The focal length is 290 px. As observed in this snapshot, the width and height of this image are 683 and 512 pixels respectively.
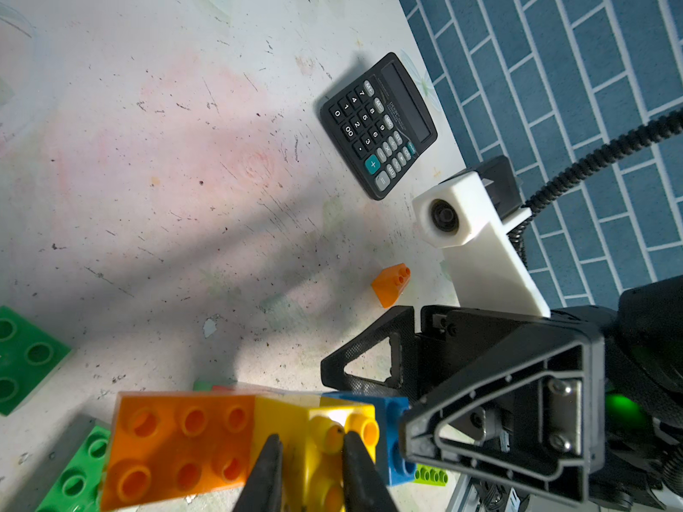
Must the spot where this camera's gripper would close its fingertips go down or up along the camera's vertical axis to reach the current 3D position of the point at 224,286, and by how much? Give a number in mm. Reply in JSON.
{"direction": "up", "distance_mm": 34}

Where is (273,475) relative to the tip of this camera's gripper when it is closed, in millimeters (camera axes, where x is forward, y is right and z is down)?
(-22, -8, -3)

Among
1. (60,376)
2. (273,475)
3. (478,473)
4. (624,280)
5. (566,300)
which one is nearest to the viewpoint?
(273,475)

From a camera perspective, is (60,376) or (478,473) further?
(60,376)

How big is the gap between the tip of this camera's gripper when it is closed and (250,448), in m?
0.03

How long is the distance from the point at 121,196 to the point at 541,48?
2.048ft

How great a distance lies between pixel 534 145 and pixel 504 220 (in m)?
0.51

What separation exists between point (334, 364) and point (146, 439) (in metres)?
0.11

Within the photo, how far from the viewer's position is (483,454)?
0.373ft

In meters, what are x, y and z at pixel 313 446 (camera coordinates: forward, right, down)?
(0.079, -0.008, 0.051)

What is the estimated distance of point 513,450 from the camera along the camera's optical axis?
0.12 metres

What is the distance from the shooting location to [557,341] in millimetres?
122

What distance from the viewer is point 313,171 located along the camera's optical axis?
300mm

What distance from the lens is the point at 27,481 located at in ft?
0.39

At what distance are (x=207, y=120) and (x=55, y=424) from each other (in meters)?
0.22

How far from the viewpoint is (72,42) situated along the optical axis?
182mm

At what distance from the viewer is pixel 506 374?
0.12m

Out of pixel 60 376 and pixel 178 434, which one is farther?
pixel 60 376

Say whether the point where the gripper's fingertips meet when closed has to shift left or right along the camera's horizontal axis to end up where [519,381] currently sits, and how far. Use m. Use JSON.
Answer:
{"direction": "right", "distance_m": 0.080}

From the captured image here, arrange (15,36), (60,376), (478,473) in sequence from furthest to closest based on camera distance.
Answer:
(15,36)
(60,376)
(478,473)

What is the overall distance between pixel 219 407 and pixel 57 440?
0.387ft

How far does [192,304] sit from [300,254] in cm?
10.4

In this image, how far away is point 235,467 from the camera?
97 mm

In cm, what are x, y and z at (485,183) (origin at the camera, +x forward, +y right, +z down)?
(15.9, 7.3, -3.4)

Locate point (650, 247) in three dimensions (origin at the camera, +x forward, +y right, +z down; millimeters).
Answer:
(516, 490, -11)

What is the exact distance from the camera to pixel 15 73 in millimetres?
158

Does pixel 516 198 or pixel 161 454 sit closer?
pixel 161 454
